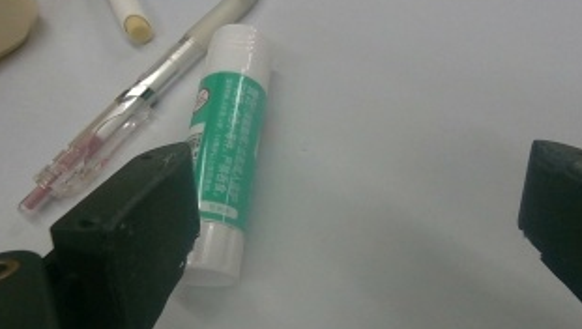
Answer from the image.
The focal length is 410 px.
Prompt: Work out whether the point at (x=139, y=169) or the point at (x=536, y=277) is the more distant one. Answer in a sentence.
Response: It's the point at (x=536, y=277).

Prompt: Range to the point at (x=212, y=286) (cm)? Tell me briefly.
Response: Depth: 13.9 cm.

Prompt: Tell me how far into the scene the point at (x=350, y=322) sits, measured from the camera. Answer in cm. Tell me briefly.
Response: Roughly 12.5 cm.

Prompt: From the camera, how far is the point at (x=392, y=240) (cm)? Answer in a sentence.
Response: It's roughly 13.4 cm from the lens.

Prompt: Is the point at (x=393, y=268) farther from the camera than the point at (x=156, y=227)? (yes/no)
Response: Yes

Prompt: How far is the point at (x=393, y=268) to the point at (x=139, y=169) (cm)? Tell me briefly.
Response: Somewhere around 8.5 cm.

